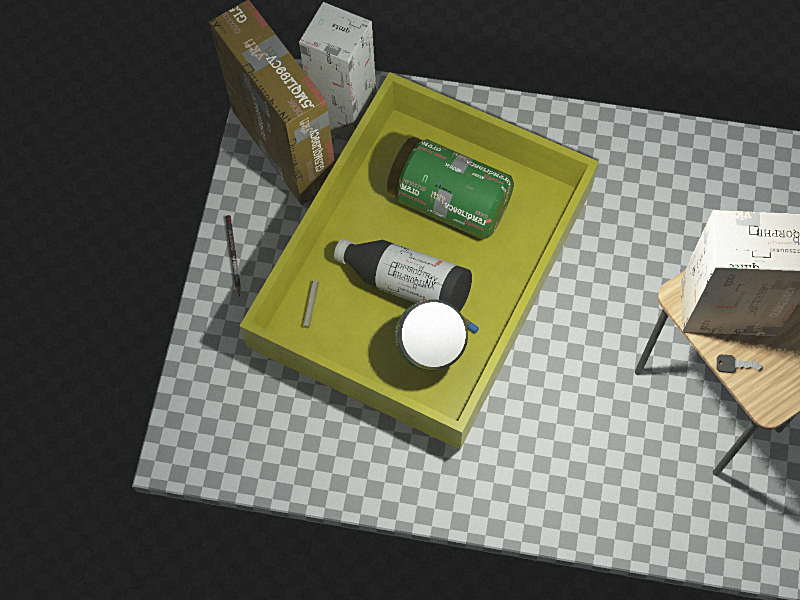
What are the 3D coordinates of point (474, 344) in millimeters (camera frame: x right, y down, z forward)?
(94, 56, 1642)

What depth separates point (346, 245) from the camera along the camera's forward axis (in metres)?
1.657

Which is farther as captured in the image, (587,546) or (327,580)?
(327,580)

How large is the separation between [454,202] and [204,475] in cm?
45.8

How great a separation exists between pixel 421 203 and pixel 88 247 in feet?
3.317

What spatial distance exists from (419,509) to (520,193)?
444mm

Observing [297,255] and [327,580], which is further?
[327,580]

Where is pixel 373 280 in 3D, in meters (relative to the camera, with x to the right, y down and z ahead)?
(-0.033, -0.024, 1.629)

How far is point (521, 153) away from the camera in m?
1.712

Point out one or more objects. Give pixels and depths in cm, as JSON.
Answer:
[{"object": "pencil", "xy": [233, 253], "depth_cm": 169.1}, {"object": "box", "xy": [274, 100], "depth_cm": 153.7}]

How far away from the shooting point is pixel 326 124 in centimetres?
158.4

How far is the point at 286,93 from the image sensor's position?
60.64 inches

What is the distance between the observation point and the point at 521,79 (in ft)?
8.466

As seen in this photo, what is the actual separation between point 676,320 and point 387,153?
519 millimetres

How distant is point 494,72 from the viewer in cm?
258.8

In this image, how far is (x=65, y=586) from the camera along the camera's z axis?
2216mm

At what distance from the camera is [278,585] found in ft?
7.252

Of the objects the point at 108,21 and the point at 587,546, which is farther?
the point at 108,21
